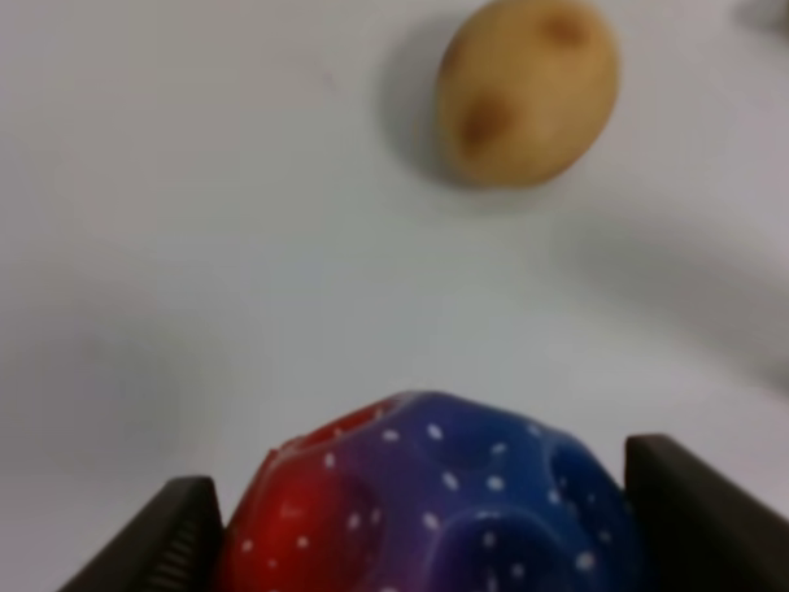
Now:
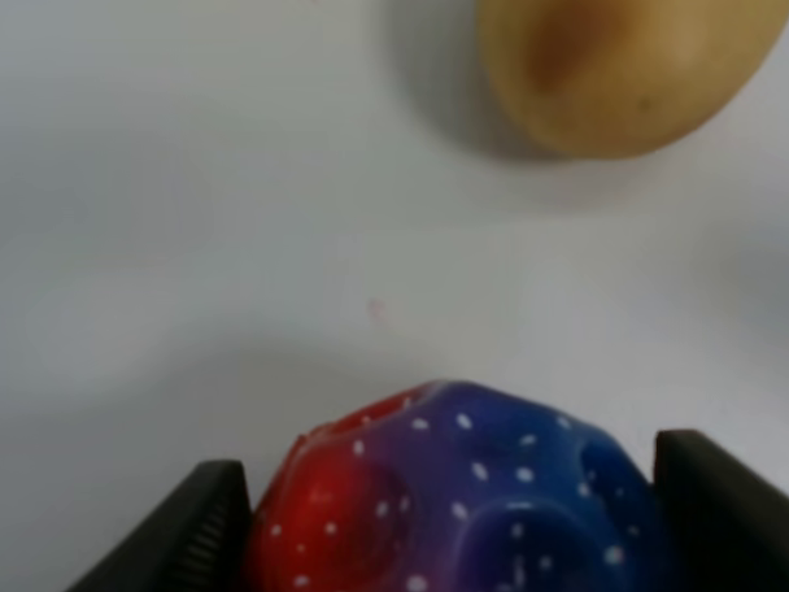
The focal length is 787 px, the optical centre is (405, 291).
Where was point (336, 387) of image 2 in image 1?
[354, 334]
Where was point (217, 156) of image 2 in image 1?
[284, 196]
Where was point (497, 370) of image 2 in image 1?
[448, 326]
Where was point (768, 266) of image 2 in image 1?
[611, 268]
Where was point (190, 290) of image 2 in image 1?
[268, 276]
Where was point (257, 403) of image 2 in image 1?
[308, 342]
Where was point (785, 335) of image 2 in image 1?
[618, 309]
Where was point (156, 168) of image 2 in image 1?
[248, 203]
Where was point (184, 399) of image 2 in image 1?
[265, 339]
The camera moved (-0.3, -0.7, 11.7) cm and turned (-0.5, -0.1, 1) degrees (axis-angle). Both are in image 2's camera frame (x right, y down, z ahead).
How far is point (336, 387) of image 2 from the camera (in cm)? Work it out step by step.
Match in image 1: (354, 334)
Lens distortion: small
With the camera's turn undone = (354, 334) rotated by (0.5, 0.1, -1) degrees = (356, 328)
Shift in y = 328 − 387 = -59 px
Pixels from centre = 328 − 291 = 37 px
Depth = (focal length × move down − pixels from centre × move ahead) ÷ shift = (787 × (-0.7) − 37 × 11.7) ÷ (-59) = (-550.9 − 432.9) ÷ (-59) = -983.8 ÷ (-59) = 16.7 cm
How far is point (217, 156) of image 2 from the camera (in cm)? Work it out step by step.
Match in image 1: (284, 196)
Lens distortion: small
With the camera's turn undone = (284, 196) rotated by (0.5, 0.1, -1) degrees = (284, 191)
Shift in x = 284 − 217 = 67 px
Pixels from centre = 284 − 405 = -121 px
Depth = (focal length × move right − pixels from centre × move ahead) ÷ shift = (787 × (-0.3) − (-121) × 11.7) ÷ 67 = (-236.1 − (-1415.7)) ÷ 67 = 1179.6 ÷ 67 = 17.6 cm
